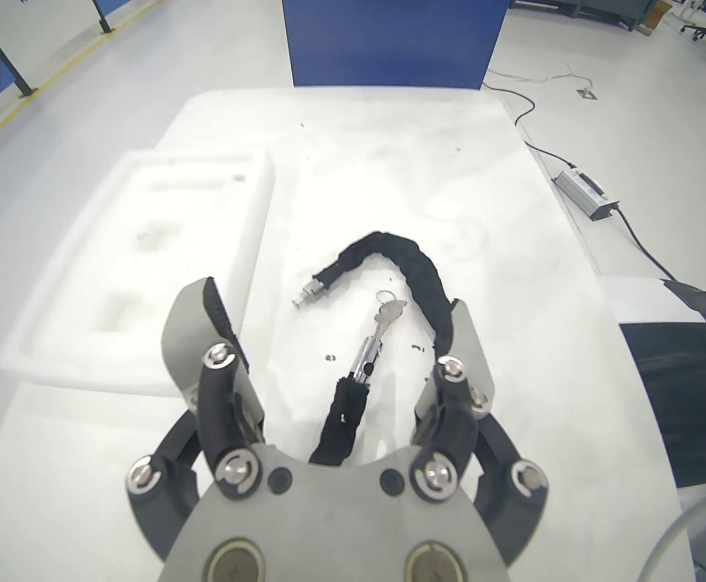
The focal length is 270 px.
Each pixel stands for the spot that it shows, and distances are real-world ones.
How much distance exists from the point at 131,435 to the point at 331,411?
0.17m

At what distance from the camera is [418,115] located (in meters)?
0.44

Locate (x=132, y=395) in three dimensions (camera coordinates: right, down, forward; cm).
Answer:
(-18.3, 9.0, 22.6)

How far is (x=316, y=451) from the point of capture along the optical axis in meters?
0.20

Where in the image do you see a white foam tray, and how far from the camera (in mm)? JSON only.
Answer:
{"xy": [164, 219], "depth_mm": 292}

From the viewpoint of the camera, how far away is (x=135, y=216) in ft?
0.96

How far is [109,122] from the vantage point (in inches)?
62.66

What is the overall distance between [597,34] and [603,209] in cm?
304.6

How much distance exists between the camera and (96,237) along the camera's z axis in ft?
0.90

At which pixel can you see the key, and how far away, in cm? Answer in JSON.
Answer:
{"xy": [389, 315], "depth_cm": 26.0}

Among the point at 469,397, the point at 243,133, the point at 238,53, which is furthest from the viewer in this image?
the point at 238,53

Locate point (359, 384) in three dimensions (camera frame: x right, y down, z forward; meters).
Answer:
(0.017, 0.071, 0.209)

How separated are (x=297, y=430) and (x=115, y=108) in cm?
252.6

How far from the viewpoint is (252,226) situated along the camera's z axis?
0.29 metres

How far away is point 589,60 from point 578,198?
2052 mm

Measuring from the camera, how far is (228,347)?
3.39 inches

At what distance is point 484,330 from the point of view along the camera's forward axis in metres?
0.25

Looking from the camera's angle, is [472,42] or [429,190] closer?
[429,190]

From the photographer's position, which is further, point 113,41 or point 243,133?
point 113,41
